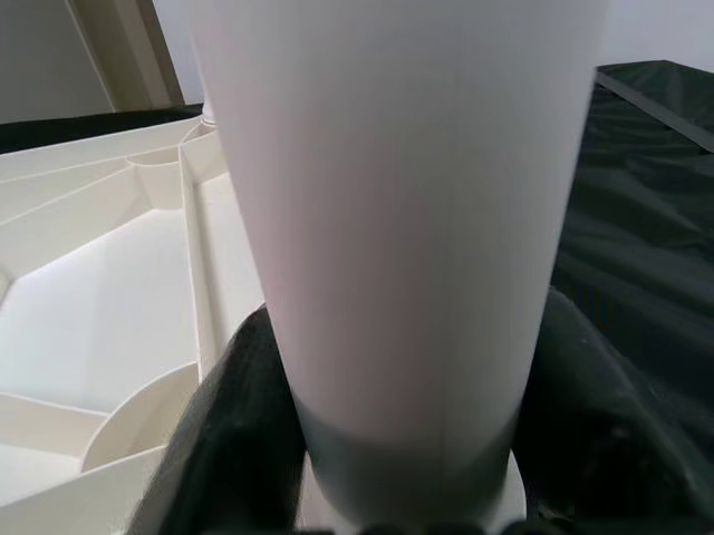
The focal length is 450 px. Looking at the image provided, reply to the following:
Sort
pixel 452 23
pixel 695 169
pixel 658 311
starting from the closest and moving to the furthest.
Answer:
pixel 452 23
pixel 658 311
pixel 695 169

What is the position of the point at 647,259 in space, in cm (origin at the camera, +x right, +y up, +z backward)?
(16.7, 0.2, -25.8)

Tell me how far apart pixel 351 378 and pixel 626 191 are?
35.2cm

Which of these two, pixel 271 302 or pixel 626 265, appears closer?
pixel 271 302

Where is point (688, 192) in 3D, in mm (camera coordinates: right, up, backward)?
(246, 52, -333)

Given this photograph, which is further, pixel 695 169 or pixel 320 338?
pixel 695 169

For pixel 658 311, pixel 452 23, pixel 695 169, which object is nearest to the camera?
pixel 452 23

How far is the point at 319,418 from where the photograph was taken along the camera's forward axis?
0.060 m

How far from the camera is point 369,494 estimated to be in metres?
0.065

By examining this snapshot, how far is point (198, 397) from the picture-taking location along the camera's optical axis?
0.062m

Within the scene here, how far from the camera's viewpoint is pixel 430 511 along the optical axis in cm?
6.5

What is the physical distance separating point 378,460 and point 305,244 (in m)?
0.031

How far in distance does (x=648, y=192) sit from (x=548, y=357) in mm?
340

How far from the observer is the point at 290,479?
0.065 metres

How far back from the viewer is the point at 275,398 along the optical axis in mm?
60

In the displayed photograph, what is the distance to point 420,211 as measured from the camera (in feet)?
0.167

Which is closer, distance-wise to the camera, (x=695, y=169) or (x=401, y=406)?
(x=401, y=406)

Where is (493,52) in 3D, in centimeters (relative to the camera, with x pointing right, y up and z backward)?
(1.3, 2.0, -4.4)

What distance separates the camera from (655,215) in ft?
0.990

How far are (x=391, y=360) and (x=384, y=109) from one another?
0.028 meters

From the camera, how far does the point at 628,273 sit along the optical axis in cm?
24.6

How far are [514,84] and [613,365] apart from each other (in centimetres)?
3.8

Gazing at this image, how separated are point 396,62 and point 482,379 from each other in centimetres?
3.7
